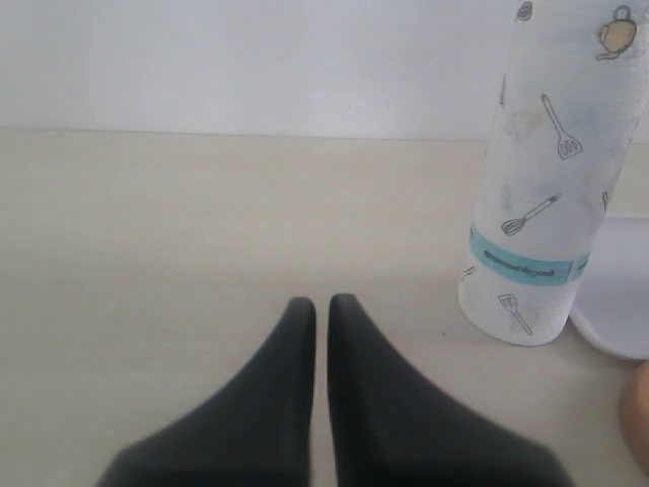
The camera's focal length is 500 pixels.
For this image, determine the depth of the spot at pixel (296, 416). 2.7 in.
Estimate depth: the roll located at (537, 203). 12.3 in.
Which of the spot at pixel (567, 368) or the spot at pixel (637, 66) is the shorter distance from the camera? The spot at pixel (637, 66).
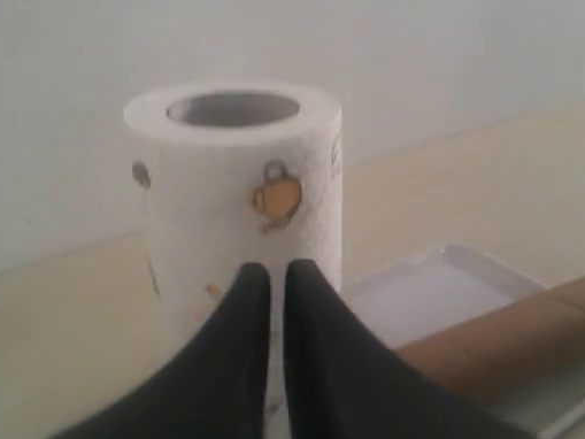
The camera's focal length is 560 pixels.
For this image, determine the depth of the orange teapot located at (277, 197). 7.4 in.
Estimate depth: the spot at pixel (13, 340). 18.2 in.
Which of the spot at pixel (520, 27) or the spot at pixel (539, 230) is the shorter distance from the camera? The spot at pixel (539, 230).
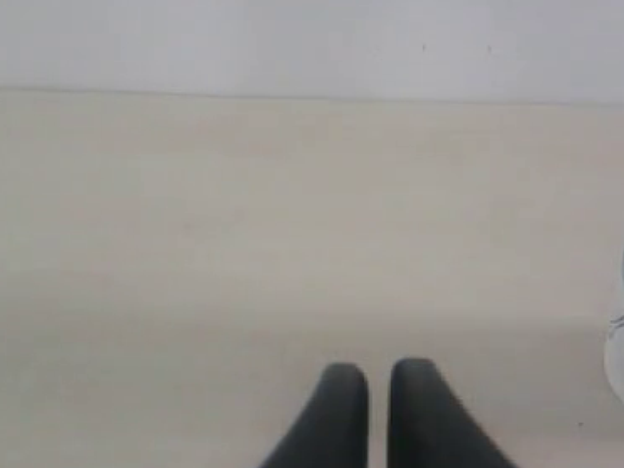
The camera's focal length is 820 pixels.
For this image, determine the depth of the spot at pixel (366, 203). 21.4 in.
Estimate depth: the spot at pixel (321, 88). 27.3 in.
Which of the spot at pixel (507, 327) or the spot at pixel (155, 239) is the shorter distance from the camera? The spot at pixel (507, 327).
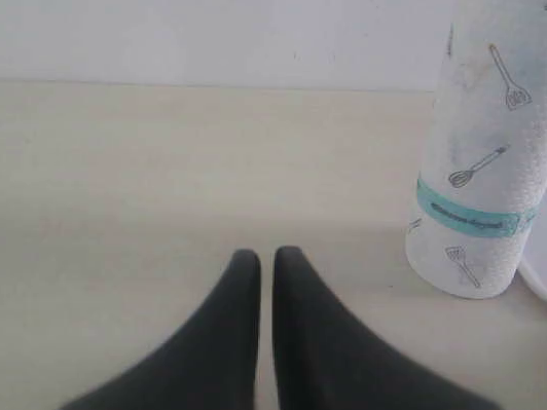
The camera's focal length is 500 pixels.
For this image, determine the depth of the roll located at (496, 134). 11.9 in.
Estimate depth: the spot at pixel (58, 134). 21.8 in.
Which of the spot at pixel (511, 303) or the spot at pixel (14, 40) is the shorter distance from the camera? The spot at pixel (511, 303).
